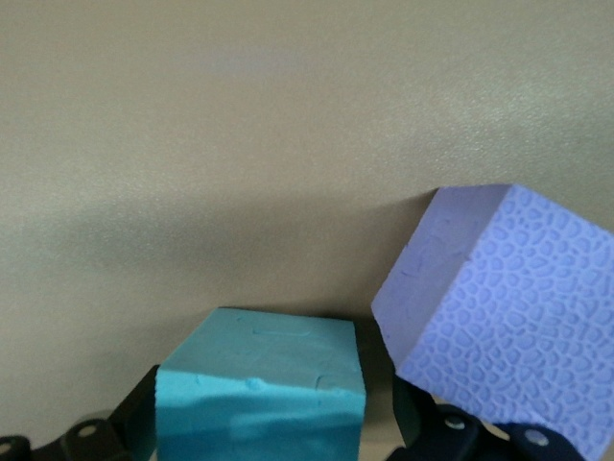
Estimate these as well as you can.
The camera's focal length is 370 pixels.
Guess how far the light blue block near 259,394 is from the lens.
That's 0.103 m.
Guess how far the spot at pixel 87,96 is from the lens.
That's 0.156 m.
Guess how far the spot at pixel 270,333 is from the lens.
That's 0.138 m.
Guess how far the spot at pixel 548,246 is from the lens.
That's 0.092 m.
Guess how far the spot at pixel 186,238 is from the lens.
That's 0.161 m.
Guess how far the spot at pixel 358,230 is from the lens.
That's 0.155 m.
